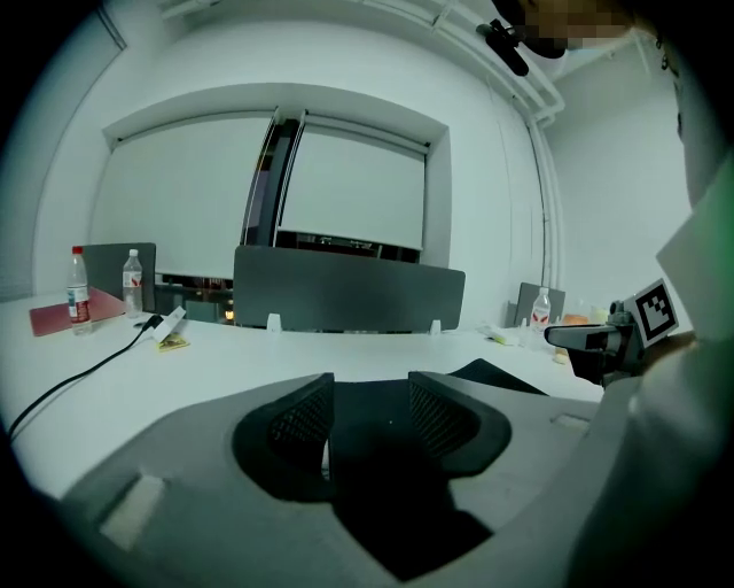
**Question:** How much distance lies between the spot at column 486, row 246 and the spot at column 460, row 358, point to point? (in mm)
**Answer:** about 631 mm

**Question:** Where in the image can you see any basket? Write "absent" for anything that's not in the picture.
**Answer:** absent

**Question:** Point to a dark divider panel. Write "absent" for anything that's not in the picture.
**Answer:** column 350, row 293

